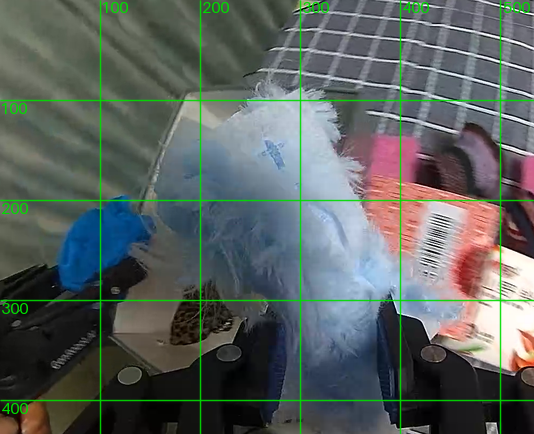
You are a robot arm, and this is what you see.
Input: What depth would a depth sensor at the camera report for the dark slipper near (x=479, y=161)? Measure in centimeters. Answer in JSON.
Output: {"result_cm": 24.9}
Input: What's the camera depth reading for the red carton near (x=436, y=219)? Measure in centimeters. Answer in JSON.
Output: {"result_cm": 16.2}
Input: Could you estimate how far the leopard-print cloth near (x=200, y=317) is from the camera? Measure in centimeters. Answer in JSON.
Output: {"result_cm": 34.4}
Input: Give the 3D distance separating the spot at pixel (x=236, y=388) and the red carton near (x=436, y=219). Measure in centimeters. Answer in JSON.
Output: {"result_cm": 13.9}
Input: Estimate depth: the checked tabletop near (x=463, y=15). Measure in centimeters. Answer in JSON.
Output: {"result_cm": 32.6}
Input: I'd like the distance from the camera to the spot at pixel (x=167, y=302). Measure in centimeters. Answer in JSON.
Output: {"result_cm": 36.8}
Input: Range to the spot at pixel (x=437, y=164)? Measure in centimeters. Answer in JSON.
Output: {"result_cm": 25.9}
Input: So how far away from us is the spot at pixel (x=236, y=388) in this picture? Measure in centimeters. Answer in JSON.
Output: {"result_cm": 7.3}
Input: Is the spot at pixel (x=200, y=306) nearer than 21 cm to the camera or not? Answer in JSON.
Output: {"result": false}
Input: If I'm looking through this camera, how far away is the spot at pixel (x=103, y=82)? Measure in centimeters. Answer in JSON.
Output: {"result_cm": 70.8}
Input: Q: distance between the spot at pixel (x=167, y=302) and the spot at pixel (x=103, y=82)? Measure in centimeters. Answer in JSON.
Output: {"result_cm": 62.0}
